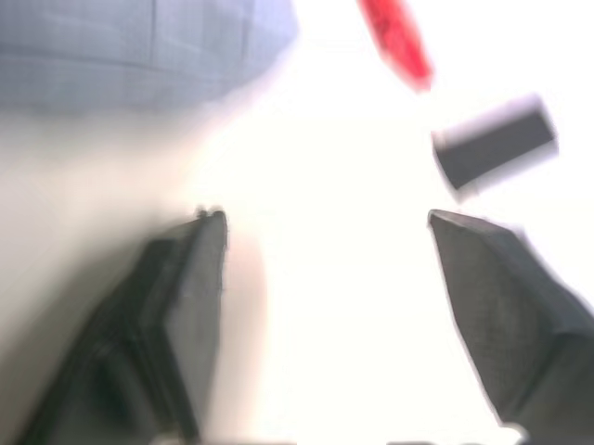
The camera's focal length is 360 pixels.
Pick the nearer of pixel (507, 350) and pixel (455, 218). Answer in a sentence.
Answer:
Pixel (507, 350) is closer to the camera.
What's the range from the camera to pixel (524, 388) in m? Answer in a sentence.
Answer:
I'd estimate 0.062 m.
How much is the distance from pixel (524, 388) to pixel (217, 261) in m? Tell me briefly.
Answer:
Just about 0.067 m.
Depth of pixel (217, 261) from the viewer in m? Answer in a sentence.
Answer:
It's roughly 0.087 m from the lens.
distance from camera to pixel (159, 391) in m? Answer in a sentence.
Answer:
The depth is 0.061 m.
Give the depth of pixel (188, 275) relative to the camera. Report lengths in m. Answer in a sentence.
Answer:
The depth is 0.064 m.
From the camera, how far is pixel (69, 260) in m? Tell me briefly.
Answer:
About 0.073 m.
